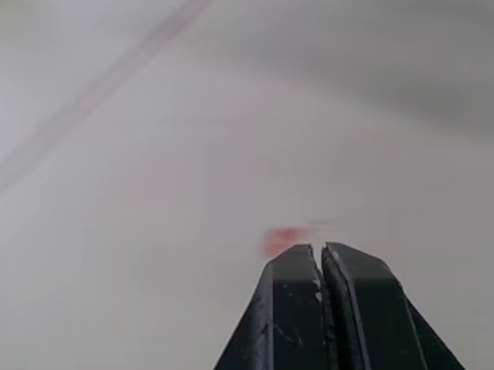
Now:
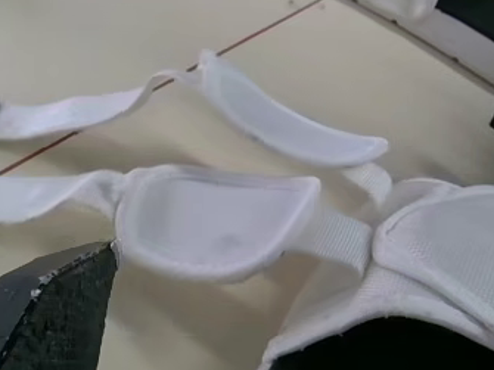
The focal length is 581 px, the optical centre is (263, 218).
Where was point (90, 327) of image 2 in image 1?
on the gripper
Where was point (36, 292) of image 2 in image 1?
on the gripper
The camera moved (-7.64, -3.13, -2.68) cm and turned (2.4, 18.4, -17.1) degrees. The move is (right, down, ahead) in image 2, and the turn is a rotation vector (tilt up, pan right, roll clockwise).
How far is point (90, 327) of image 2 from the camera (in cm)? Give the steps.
Same point in image 1: it moves with the camera, so can't triangulate
Estimated depth ≈ 8.8 cm
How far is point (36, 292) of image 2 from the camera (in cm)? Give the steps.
Same point in image 1: it moves with the camera, so can't triangulate
Estimated depth ≈ 7.1 cm
